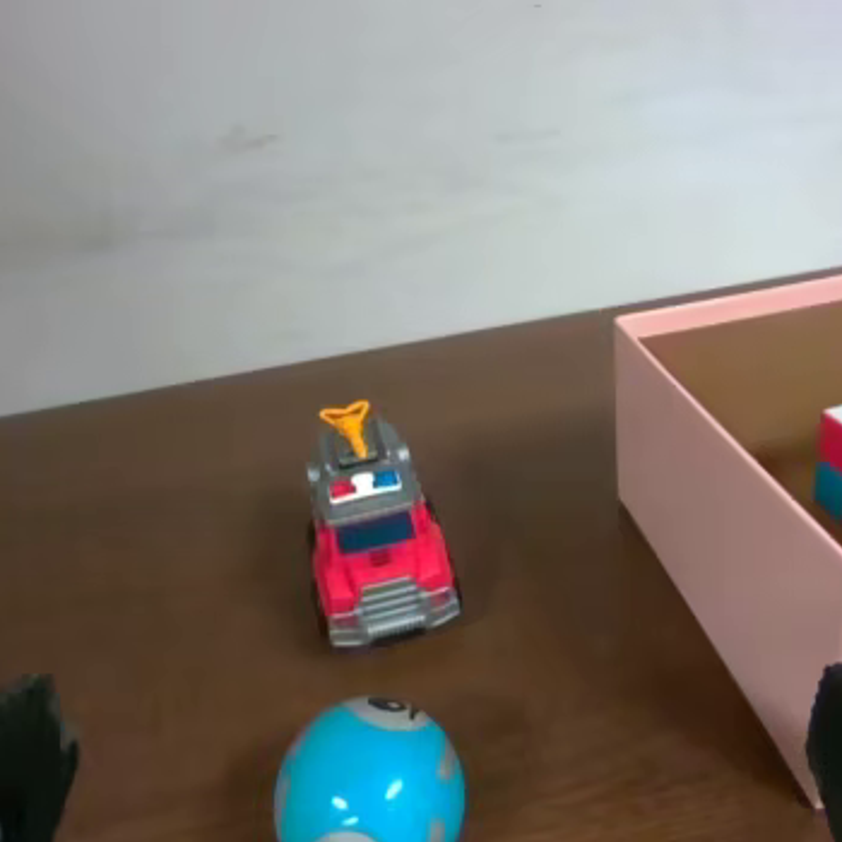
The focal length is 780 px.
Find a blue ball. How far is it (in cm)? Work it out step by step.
Pixel: (374, 785)
Edges: (277, 781), (463, 781)
Span in pixels = 463 - 277 = 186 px
Actual span ≈ 5.7 cm
Depth = focal length · actual span / span in pixels = 780 · 5.7 / 186 = 23.9 cm
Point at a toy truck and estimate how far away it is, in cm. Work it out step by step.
Pixel: (388, 593)
Edges: (340, 410), (398, 639)
Span in pixels = √((398 - 340)² + (639 - 410)²) = 236 px
Actual span ≈ 10.8 cm
Depth = focal length · actual span / span in pixels = 780 · 10.8 / 236 = 35.7 cm
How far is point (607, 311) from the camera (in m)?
0.641
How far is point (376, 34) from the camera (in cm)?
52.8
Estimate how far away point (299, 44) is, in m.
0.525
